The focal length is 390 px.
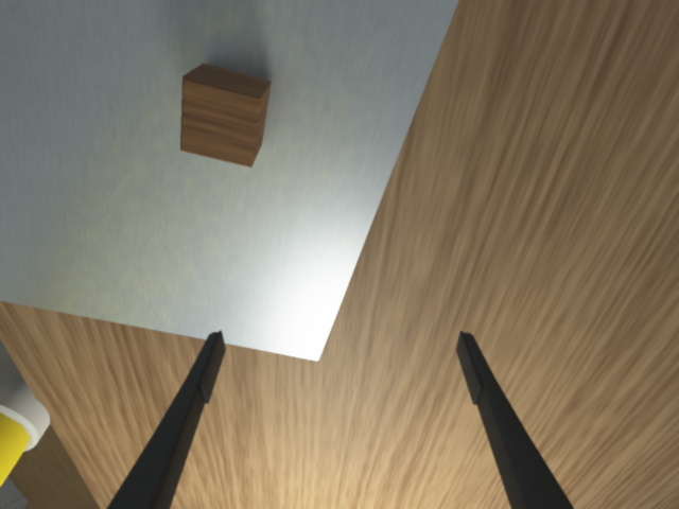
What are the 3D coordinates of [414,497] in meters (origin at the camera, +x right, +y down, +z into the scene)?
(0.089, 0.291, 0.469)

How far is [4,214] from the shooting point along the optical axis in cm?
24.6

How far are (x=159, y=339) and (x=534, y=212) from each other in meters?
0.289

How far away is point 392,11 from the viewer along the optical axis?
184 millimetres

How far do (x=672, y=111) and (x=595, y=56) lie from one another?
0.190ft

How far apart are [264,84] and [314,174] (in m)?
0.057

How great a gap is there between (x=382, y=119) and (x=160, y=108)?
11.9cm

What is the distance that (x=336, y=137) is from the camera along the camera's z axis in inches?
8.61

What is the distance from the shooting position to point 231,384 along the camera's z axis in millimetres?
344

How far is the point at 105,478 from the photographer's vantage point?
0.440 metres

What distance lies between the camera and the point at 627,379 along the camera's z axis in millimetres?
342

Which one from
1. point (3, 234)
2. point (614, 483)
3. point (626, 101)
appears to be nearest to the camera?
point (626, 101)

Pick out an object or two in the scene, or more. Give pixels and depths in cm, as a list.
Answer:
- cube (223, 113): 17.8 cm

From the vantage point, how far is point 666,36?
0.191m

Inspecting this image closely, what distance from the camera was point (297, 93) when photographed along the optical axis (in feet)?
0.674

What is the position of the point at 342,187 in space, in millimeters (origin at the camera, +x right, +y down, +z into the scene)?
(2, -41, 236)

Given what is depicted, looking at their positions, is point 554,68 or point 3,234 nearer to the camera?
point 554,68

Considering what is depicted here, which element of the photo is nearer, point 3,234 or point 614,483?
point 3,234
